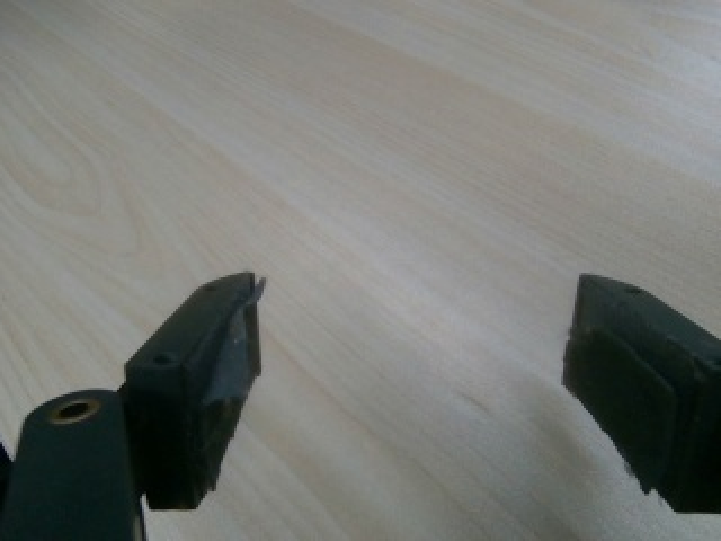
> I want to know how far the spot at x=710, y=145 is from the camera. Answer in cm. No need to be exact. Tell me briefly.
Measured from the camera, the spot at x=710, y=145 is 15 cm away.
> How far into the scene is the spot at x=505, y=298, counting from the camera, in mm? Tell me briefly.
The spot at x=505, y=298 is at a depth of 140 mm.
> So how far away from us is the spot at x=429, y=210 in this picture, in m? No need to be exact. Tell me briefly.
The estimated depth of the spot at x=429, y=210 from the camera is 0.16 m.
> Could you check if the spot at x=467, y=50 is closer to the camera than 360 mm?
Yep
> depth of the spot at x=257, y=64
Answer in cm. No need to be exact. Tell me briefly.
Along the camera's viewing axis, the spot at x=257, y=64 is 21 cm out.
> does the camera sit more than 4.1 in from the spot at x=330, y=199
Yep
